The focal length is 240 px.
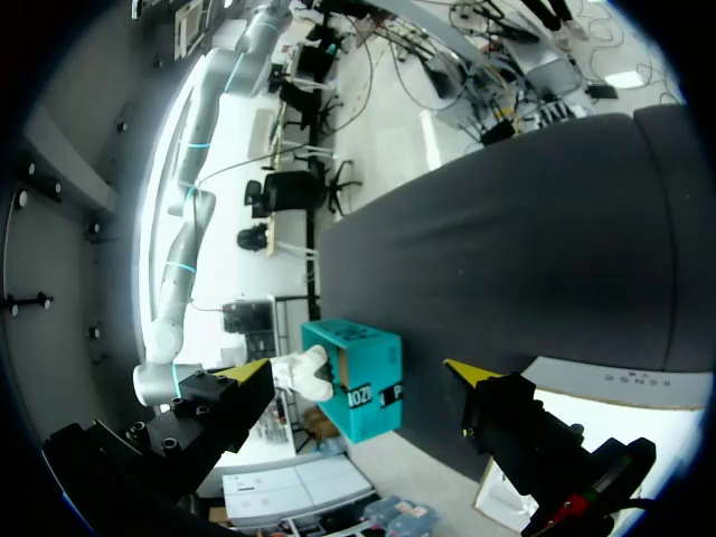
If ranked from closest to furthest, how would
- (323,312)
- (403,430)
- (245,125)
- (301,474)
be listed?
(403,430) < (323,312) < (301,474) < (245,125)

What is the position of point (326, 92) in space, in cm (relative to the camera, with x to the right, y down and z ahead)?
(-59.2, -320.1, 319.4)

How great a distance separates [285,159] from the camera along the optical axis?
2777 millimetres

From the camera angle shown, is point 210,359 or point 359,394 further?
point 210,359

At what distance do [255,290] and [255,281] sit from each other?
0.124 meters

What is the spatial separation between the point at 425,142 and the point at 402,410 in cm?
163.6

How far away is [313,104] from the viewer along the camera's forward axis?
263.3 centimetres

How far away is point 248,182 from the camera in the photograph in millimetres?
1815

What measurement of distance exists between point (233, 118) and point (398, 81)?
2.772m

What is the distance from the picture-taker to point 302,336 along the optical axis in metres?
0.856

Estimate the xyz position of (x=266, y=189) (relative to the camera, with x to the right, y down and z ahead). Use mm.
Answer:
(-828, -762, 1890)

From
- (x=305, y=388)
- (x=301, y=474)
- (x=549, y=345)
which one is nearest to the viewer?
(x=549, y=345)

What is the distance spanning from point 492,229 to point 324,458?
3.636 meters

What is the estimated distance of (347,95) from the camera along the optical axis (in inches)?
98.64

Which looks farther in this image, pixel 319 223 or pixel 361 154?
pixel 319 223

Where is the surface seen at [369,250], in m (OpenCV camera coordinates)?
(0.030, -0.077, 0.717)

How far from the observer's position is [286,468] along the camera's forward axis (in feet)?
7.681

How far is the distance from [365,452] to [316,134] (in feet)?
15.514

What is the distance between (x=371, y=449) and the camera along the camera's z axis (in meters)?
2.180

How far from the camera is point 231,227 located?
2.882 m

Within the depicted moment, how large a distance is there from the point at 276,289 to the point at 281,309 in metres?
0.293

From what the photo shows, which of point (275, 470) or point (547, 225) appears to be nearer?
point (547, 225)

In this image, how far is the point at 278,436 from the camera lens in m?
2.801
